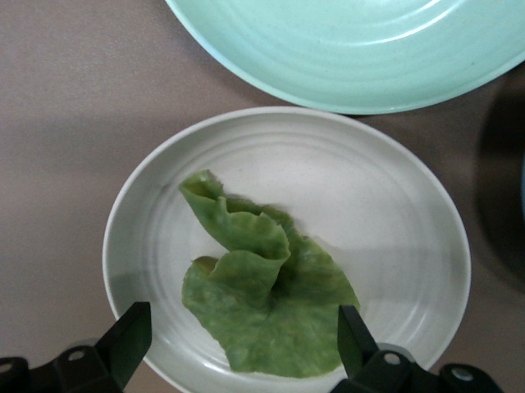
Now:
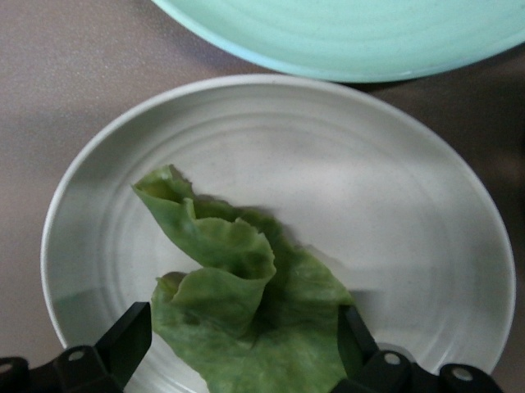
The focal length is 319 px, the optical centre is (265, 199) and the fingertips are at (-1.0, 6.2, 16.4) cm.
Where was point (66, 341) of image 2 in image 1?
[117, 313]
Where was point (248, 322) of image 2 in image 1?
[266, 295]
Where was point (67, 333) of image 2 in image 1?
[117, 305]
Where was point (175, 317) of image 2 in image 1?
[203, 294]
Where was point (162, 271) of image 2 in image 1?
[193, 255]
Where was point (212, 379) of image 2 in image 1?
[230, 347]
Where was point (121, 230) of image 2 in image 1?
[163, 222]
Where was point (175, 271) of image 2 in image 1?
[206, 255]
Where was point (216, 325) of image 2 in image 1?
[239, 298]
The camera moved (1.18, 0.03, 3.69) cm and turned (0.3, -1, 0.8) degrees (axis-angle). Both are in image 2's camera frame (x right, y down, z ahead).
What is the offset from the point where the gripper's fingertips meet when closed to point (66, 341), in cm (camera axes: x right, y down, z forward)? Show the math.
Same point in image 1: (117, 313)
Lens distortion: small
Corrected for the turn = (117, 313) rotated by (-0.3, 1, -0.8) degrees = (125, 316)
Disparity in x = 125 - 66 = 59 px
Pixels from centre = 125 - 265 = -140 px
Depth = (focal length × move right - pixels from centre × move ahead) / disparity = (319 × 1.18 - (-140) × 3.69) / 59 = (376.42 - (-516.6)) / 59 = 893.02 / 59 = 15.1 cm
Right of the camera = (x - centre x) × depth / focal length = (66 - 265) × 15.1 / 319 = -9.4 cm
Down from the camera = (y - centre y) × depth / focal length = (341 - 199) × 15.1 / 319 = 6.7 cm
From the fingertips = (right, down, depth) - fingertips = (-9.4, 6.7, 15.1) - (-1.0, 6.2, 16.4) = (-8.4, 0.5, -1.3) cm
Between the fingers? no
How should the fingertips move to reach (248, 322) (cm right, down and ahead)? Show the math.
Same point in image 1: (266, 295)
Lens distortion: small
Corrected for the turn = (266, 295) rotated by (-0.3, 1, -0.8) degrees = (273, 297)
Disparity in x = 273 - 248 = 25 px
Pixels from centre = 273 - 265 = 8 px
Depth = (focal length × move right - pixels from centre × move ahead) / disparity = (319 × 1.18 - 8 × 3.69) / 25 = (376.42 - 29.52) / 25 = 346.9 / 25 = 13.9 cm
Right of the camera = (x - centre x) × depth / focal length = (248 - 265) × 13.9 / 319 = -0.7 cm
Down from the camera = (y - centre y) × depth / focal length = (322 - 199) × 13.9 / 319 = 5.4 cm
From the fingertips = (right, down, depth) - fingertips = (-0.7, 5.4, 13.9) - (-1.0, 6.2, 16.4) = (0.3, -0.8, -2.5) cm
Between the fingers? maybe
